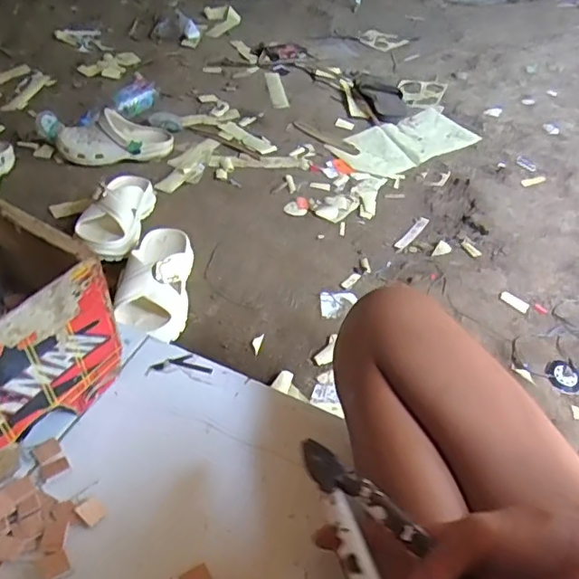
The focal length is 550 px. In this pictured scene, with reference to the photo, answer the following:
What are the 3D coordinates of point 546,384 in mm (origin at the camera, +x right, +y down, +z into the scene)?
(355, 130, 761)

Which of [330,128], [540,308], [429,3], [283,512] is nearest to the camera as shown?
[283,512]

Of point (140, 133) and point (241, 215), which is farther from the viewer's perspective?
point (140, 133)

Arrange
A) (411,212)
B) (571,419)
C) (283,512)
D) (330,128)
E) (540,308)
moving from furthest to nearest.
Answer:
(330,128), (411,212), (540,308), (571,419), (283,512)

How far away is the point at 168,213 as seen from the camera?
42.24 inches

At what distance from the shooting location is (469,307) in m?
0.87

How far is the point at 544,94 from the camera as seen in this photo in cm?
142.1

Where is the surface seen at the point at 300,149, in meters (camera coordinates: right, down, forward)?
(0.026, -0.323, 1.274)

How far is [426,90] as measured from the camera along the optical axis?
4.865 feet

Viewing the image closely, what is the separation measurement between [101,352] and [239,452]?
0.17 m

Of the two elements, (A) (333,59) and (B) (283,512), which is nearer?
(B) (283,512)

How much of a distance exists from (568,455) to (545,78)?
1.38 meters

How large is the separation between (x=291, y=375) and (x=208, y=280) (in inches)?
9.52

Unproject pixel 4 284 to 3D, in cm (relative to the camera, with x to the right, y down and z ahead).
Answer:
(-32.1, -0.6, 62.0)

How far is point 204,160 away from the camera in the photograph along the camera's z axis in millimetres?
1215

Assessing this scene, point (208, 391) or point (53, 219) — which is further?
point (53, 219)

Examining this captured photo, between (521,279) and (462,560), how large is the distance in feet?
2.30

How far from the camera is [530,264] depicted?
95.4 centimetres

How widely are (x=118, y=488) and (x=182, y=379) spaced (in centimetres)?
13.6

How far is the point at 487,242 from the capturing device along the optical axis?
100.4cm

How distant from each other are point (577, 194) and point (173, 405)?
2.954 ft

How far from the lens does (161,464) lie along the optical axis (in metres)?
0.55

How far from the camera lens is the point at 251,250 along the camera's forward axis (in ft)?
3.23
